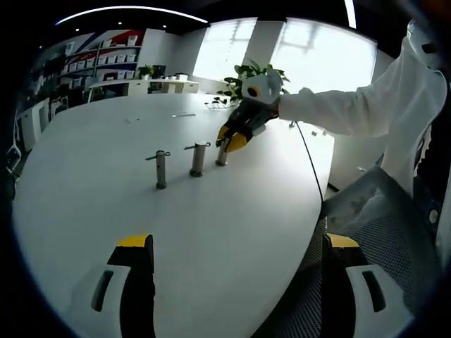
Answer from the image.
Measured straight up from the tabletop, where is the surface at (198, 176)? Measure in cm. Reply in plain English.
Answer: Its height is 0.0 cm.
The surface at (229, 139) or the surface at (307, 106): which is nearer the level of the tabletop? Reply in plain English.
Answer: The surface at (229, 139) is lower.
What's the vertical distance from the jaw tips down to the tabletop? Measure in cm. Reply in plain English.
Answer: The tips are 6.7 cm up.
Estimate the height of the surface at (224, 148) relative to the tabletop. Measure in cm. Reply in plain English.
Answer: Its height is 4.0 cm.
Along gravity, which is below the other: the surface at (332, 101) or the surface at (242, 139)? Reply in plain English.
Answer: The surface at (242, 139) is lower.
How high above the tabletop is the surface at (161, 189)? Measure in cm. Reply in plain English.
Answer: Its height is 0.0 cm.
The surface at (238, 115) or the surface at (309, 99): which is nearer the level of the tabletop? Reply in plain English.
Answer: It's the surface at (238, 115).
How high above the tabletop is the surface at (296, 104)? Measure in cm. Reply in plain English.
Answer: It's 17.3 cm up.
